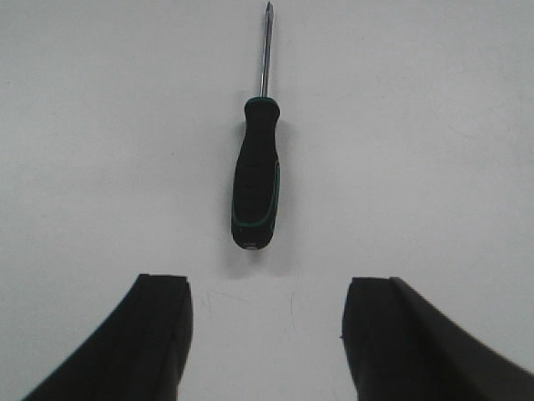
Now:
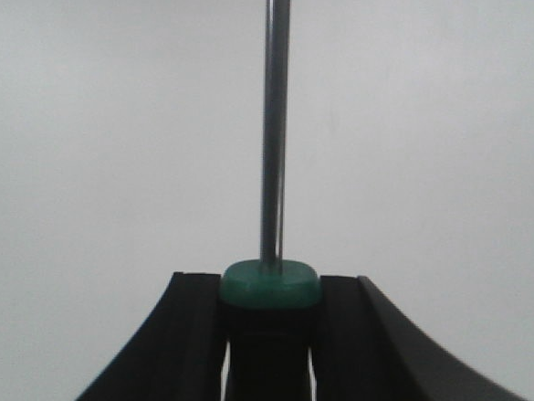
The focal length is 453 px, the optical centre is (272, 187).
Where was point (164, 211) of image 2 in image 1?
[163, 70]
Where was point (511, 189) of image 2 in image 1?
[450, 43]
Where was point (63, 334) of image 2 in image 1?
[75, 160]
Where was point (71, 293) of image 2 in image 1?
[84, 130]
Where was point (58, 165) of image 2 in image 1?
[79, 42]
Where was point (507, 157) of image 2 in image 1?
[444, 22]
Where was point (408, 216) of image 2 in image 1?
[366, 66]
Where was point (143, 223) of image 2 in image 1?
[146, 79]
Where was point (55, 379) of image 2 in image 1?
[65, 194]
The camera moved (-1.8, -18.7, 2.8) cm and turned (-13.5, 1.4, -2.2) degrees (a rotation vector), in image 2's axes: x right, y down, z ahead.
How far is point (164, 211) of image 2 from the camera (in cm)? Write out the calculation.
Same point in image 1: (163, 70)
Lens distortion: small
Without the rotation = (163, 70) rotated by (13.5, -1.4, 2.2) degrees = (147, -60)
Parallax in y = -60 - 211 = -271 px
Pixels from centre = -60 - 187 = -247 px
Depth = (focal length * move down - pixels from centre * move ahead) / parallax = (453 * (-18.7) - (-247) * 2.8) / (-271) = (-8471.1 - (-691.6)) / (-271) = -7779.5 / (-271) = 28.7 cm
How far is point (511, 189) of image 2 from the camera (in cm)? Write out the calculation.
Same point in image 1: (450, 43)
Lens distortion: small
Without the rotation = (450, 43) rotated by (13.5, -1.4, 2.2) degrees = (464, -76)
Parallax in y = -76 - 189 = -265 px
Pixels from centre = -76 - 187 = -263 px
Depth = (focal length * move down - pixels from centre * move ahead) / parallax = (453 * (-18.7) - (-263) * 2.8) / (-265) = (-8471.1 - (-736.4)) / (-265) = -7734.7 / (-265) = 29.2 cm
